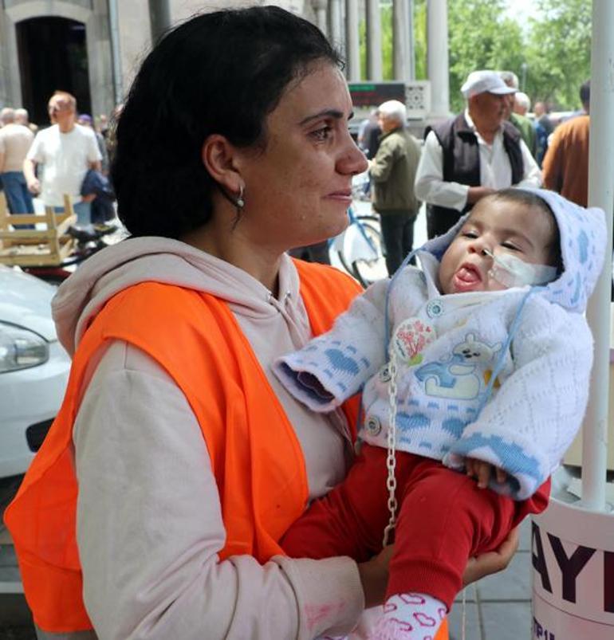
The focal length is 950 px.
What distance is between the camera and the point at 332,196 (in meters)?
1.76

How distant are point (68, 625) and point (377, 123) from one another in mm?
14232

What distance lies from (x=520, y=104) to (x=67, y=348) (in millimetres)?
12578

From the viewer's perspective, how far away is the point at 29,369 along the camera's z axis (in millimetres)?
4660

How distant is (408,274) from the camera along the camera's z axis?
1.98 m

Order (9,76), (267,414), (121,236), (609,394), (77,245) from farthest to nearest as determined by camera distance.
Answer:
(9,76), (77,245), (609,394), (121,236), (267,414)

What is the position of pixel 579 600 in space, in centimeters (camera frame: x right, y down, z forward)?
(81, 83, 281)

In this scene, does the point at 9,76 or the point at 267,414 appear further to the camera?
the point at 9,76

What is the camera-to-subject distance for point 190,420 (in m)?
1.46

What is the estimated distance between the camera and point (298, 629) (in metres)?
1.51

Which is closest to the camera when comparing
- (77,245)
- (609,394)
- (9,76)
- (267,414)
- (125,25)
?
(267,414)

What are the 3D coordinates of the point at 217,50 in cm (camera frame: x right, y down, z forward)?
(-15, -47, 163)

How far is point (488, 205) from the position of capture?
2.01 metres

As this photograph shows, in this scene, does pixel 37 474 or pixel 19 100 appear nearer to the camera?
pixel 37 474

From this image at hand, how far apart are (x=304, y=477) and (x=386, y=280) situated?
1.82ft

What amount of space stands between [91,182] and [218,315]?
28.7ft

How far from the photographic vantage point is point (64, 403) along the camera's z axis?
1.59m

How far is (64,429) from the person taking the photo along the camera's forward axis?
5.24 ft

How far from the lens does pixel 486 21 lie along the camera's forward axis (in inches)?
2653

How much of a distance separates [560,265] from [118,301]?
0.91m

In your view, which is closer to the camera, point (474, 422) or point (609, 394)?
point (474, 422)

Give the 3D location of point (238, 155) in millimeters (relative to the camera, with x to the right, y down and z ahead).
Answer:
(-124, -295, 1703)

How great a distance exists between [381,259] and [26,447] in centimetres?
758
